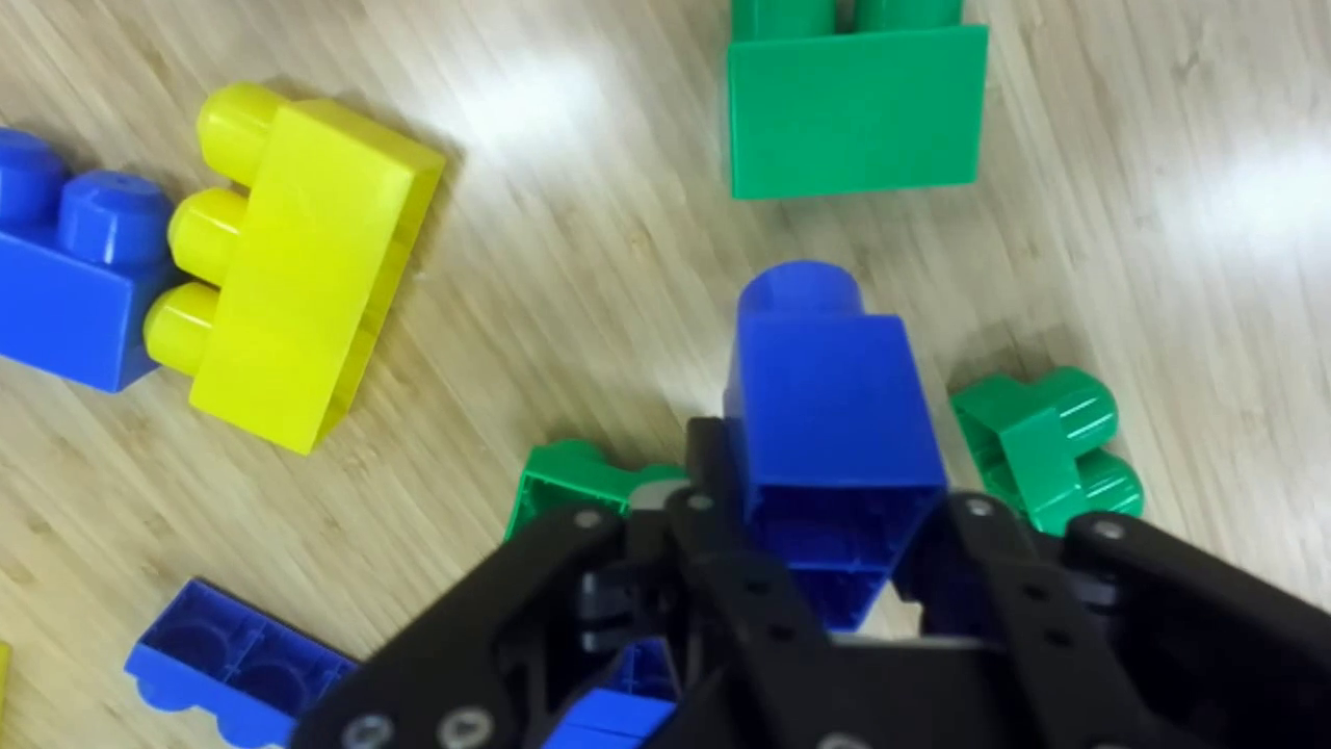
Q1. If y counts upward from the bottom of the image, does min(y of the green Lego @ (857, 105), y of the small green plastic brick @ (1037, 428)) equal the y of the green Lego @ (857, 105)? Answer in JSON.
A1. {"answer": "no"}

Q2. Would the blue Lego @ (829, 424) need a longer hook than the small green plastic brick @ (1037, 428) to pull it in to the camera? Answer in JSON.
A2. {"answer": "no"}

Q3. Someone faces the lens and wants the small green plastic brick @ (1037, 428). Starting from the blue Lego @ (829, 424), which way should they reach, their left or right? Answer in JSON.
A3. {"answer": "left"}

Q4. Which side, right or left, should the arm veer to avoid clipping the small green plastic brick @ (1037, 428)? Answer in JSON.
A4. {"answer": "left"}

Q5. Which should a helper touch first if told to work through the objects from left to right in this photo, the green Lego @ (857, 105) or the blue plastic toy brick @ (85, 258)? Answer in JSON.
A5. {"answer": "the blue plastic toy brick"}

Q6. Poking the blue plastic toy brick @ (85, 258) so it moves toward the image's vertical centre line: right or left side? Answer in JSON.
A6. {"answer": "left"}

